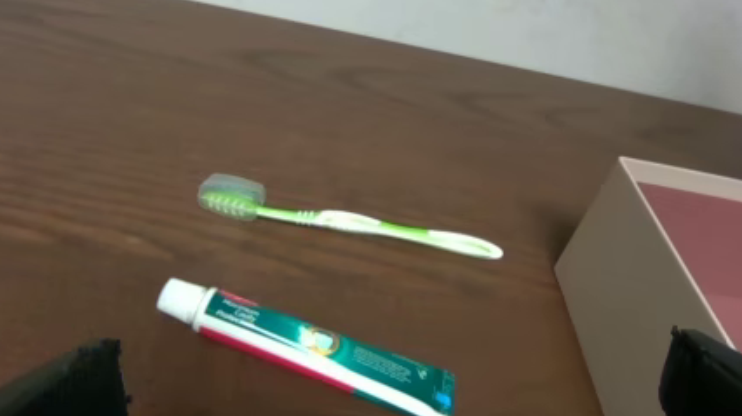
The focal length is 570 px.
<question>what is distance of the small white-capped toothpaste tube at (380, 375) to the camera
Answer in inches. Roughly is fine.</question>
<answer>The small white-capped toothpaste tube at (380, 375) sits about 10 inches away.</answer>
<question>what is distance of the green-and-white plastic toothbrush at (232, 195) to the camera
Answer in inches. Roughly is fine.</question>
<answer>The green-and-white plastic toothbrush at (232, 195) sits about 13 inches away.</answer>
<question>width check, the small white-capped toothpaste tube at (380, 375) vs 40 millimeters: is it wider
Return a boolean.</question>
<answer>false</answer>
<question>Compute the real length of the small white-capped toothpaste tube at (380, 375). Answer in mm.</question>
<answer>Maybe 144 millimeters.</answer>
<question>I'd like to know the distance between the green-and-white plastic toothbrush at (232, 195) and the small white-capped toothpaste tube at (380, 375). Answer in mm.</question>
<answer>approx 139 millimeters</answer>
